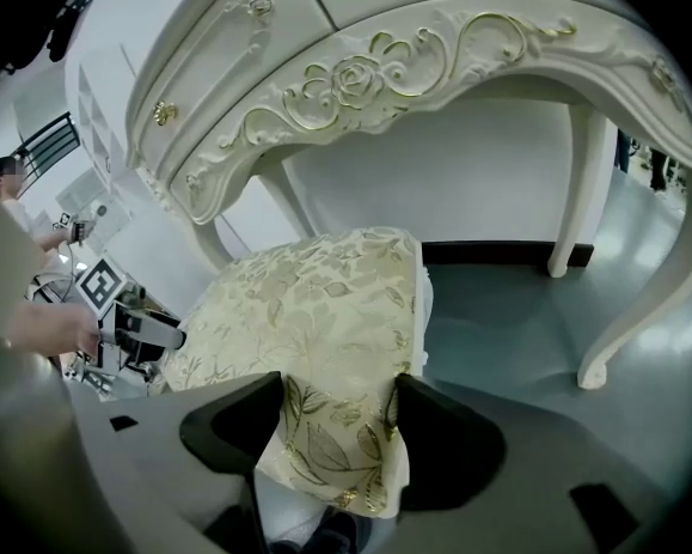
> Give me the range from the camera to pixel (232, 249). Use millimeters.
1001 mm
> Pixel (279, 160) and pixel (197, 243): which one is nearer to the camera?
pixel (197, 243)
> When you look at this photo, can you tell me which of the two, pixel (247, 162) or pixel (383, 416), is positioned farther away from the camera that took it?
pixel (247, 162)
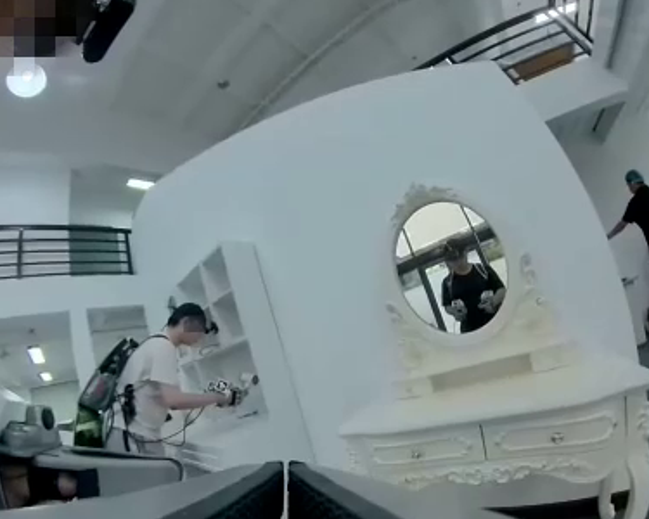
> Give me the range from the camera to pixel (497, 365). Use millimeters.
824 mm
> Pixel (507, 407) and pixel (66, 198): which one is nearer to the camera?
pixel (507, 407)
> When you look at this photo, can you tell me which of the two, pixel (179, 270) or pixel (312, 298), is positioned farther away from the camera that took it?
pixel (179, 270)
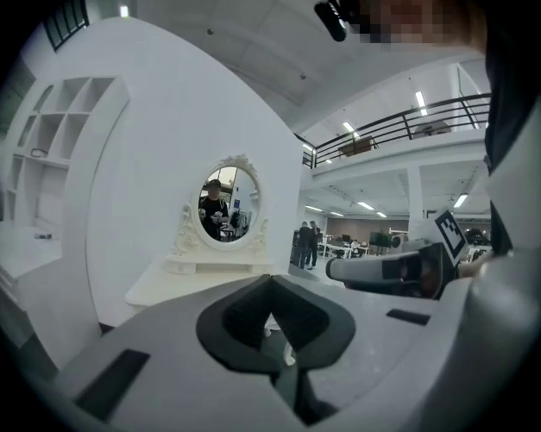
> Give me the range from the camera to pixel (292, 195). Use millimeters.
1218 mm
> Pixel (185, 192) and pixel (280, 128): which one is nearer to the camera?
pixel (185, 192)
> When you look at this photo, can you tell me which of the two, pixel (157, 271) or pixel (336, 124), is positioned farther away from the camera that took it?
pixel (336, 124)
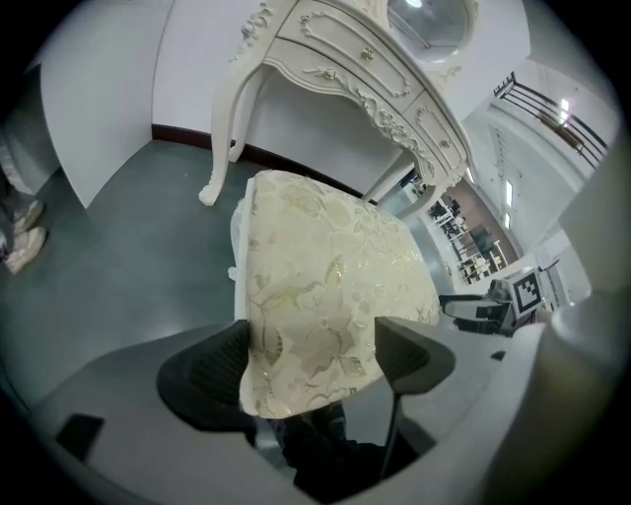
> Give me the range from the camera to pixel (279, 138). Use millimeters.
726 mm
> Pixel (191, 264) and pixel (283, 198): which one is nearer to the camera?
pixel (283, 198)
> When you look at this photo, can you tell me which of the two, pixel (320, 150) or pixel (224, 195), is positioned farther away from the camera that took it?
pixel (320, 150)
